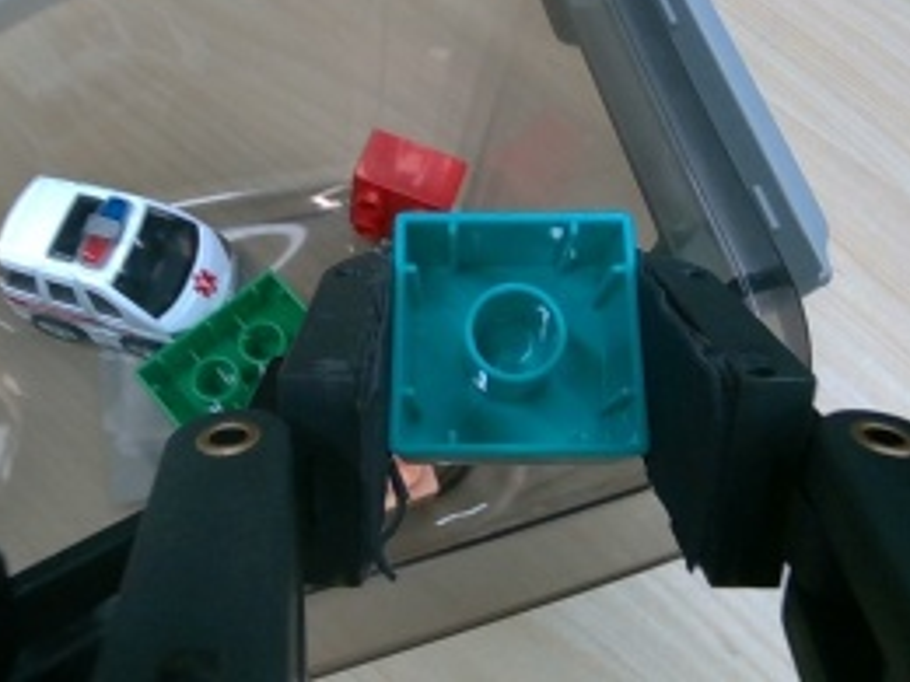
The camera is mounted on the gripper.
In the real world, how wide is the toy car at x=117, y=260? Report lengths in centimeters. Answer: Probably around 4.3 cm.
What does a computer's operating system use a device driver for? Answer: To communicate with a hardware device
How far would I have to move to get from the toy car at x=117, y=260 to the teal brick at x=512, y=337 in a straight line? Report lengths in centimeters. Answer: Roughly 14.8 cm in a straight line.
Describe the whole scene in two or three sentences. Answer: A black two-fingered gripper holds a teal toy brick with its hollow underside facing the camera. Below it is a see-through container holding a white toy vehicle and some other toy bricks, including a red one and a green one. The container rests on a pale surface with a wood-like grain.
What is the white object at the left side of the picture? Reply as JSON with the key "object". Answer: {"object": "toy ambulance"}
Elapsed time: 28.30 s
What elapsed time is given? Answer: The elapsed time given is 28.30 s.
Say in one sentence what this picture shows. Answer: A gripper is holding a toy brick above a clear container with a toy vehicle and more bricks in it.
